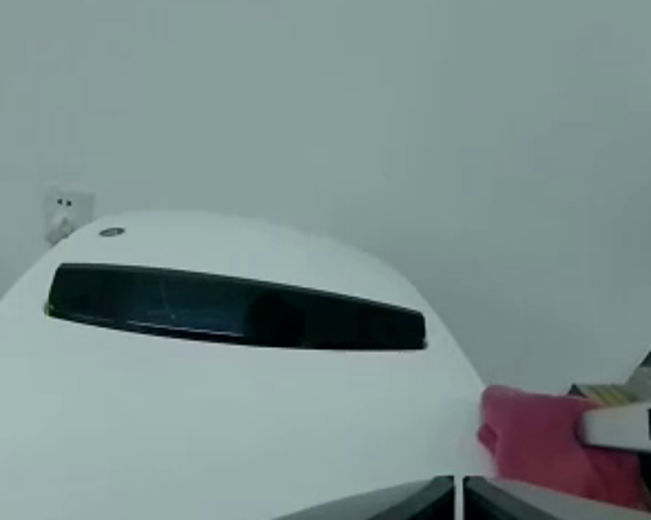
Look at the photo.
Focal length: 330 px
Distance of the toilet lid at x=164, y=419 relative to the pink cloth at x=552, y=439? 243 mm
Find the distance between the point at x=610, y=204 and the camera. 567 mm
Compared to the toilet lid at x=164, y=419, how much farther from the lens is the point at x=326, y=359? 66 mm
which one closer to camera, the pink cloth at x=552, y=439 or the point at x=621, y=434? the point at x=621, y=434
